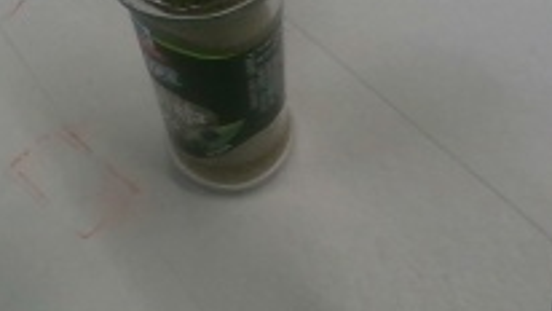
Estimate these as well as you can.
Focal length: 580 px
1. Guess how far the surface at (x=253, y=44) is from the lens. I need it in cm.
About 13.6 cm from the camera.
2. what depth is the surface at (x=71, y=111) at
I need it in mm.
I'd say 208 mm.
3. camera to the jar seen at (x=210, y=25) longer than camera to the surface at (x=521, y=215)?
No.
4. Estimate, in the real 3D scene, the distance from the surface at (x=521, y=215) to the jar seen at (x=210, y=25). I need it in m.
About 0.111 m.
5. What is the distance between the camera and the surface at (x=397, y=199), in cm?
Somewhere near 18.4 cm.
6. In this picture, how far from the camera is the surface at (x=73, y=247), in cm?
That's 17.7 cm.
